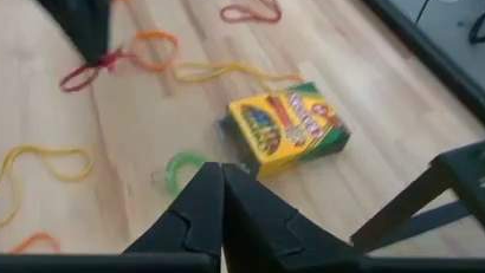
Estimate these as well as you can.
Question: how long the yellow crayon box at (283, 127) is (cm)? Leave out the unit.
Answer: 10.4

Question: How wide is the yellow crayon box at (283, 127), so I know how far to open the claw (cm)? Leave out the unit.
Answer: 7.3

